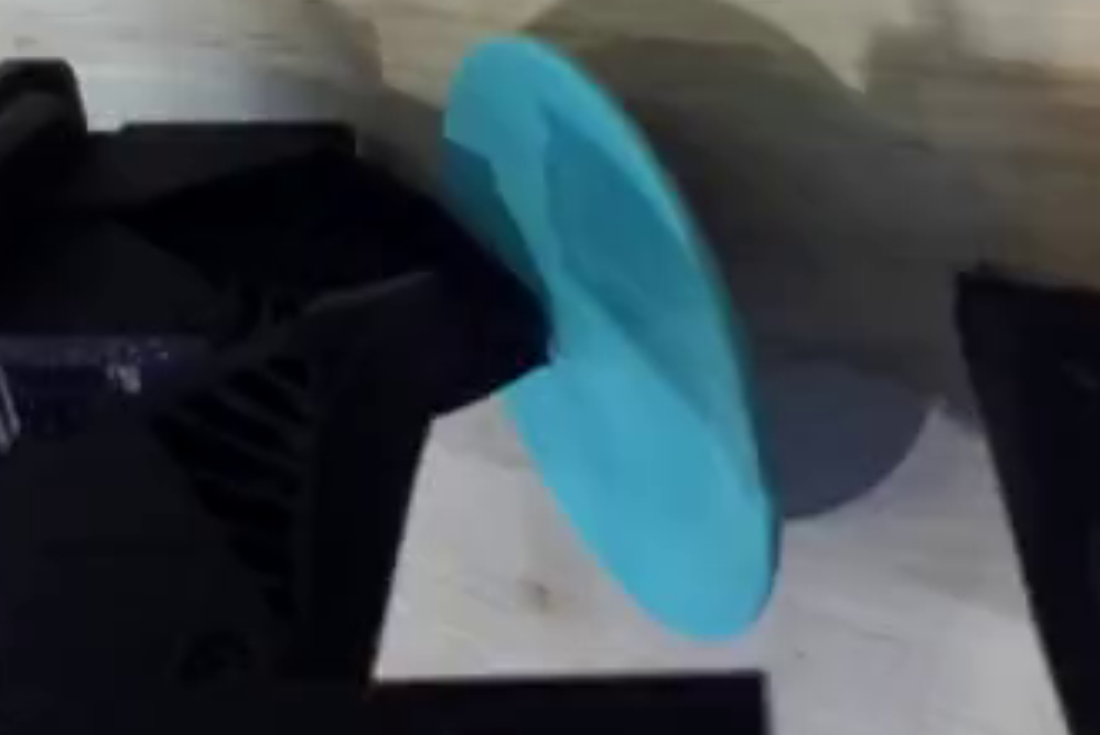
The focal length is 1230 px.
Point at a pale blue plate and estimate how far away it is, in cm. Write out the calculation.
Location: (635, 404)
Edge pixels: (530, 42), (699, 635)
Apparent size = √((699 - 530)² + (635 - 42)²) = 617 px
Physical size ≈ 11.1 cm
Distance = focal length · physical size / apparent size = 1230 · 11.1 / 617 = 22.1 cm
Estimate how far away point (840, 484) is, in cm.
24.1
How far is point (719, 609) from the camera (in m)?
0.212
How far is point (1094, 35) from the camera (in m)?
0.180
